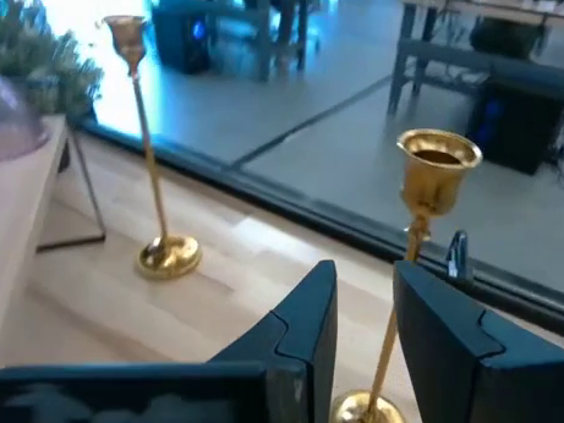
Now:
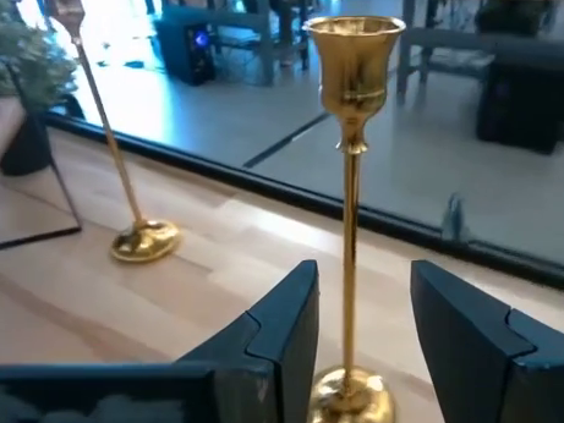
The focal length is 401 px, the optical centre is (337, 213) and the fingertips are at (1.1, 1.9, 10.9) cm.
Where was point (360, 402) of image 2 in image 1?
out of view
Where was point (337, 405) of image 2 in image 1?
out of view
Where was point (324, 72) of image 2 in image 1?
[407, 182]
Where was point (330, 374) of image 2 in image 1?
[350, 398]
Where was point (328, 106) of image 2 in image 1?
[407, 203]
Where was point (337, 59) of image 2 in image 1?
[419, 181]
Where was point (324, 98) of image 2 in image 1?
[405, 195]
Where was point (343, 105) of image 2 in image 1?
[420, 206]
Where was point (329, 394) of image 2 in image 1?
[351, 419]
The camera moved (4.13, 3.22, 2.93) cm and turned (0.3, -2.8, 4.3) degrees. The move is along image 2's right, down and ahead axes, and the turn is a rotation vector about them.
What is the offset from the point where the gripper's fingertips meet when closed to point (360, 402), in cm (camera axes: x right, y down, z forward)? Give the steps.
Match in image 1: out of view, so can't triangulate
Estimated depth ≈ 25.8 cm
Right of the camera = (x − centre x) × depth / focal length = (360 − 337) × 25.8 / 401 = 1.5 cm
Down from the camera = (y − centre y) × depth / focal length = (402 − 213) × 25.8 / 401 = 12.2 cm
Offset = (right, down, depth) − fingertips = (1.5, 12.2, 25.8) − (1.1, 1.9, 10.9) = (0.4, 10.3, 14.9) cm
Between the fingers? no
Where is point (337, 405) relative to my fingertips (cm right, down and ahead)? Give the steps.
Match in image 1: out of view, so can't triangulate
Estimated depth ≈ 25.9 cm
Right of the camera = (x − centre x) × depth / focal length = (337 − 337) × 25.9 / 401 = 0.0 cm
Down from the camera = (y − centre y) × depth / focal length = (405 − 213) × 25.9 / 401 = 12.4 cm
Offset = (right, down, depth) − fingertips = (0.0, 12.4, 25.9) − (1.1, 1.9, 10.9) = (-1.1, 10.5, 15.0) cm
Between the fingers? no
